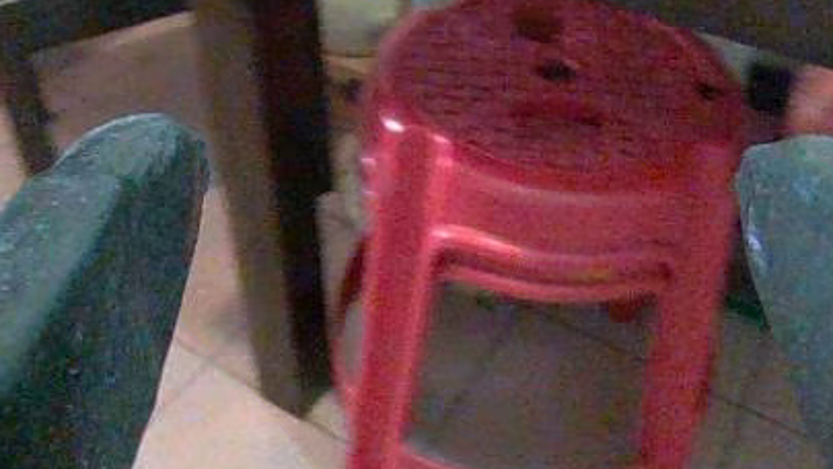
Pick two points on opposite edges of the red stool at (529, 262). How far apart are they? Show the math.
True size ~ 26.6 cm
Opposite edges: (362, 242), (725, 287)
Apparent size = sqrt((725 - 362)**2 + (287 - 242)**2) = 366 px
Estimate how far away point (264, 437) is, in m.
0.884
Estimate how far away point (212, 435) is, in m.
0.884
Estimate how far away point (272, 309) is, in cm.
80.1
